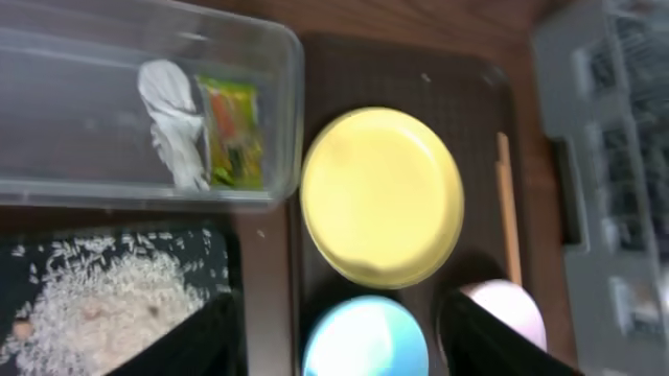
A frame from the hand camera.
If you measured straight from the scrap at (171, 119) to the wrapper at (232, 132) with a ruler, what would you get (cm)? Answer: Estimated: 4.9 cm.
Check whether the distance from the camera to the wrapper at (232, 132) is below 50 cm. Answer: yep
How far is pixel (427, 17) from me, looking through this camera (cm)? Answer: 42.4 cm, roughly.
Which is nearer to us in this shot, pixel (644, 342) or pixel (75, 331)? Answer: Pixel (75, 331) is closer.
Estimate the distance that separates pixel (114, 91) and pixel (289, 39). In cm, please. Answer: The distance is about 16.6 cm.
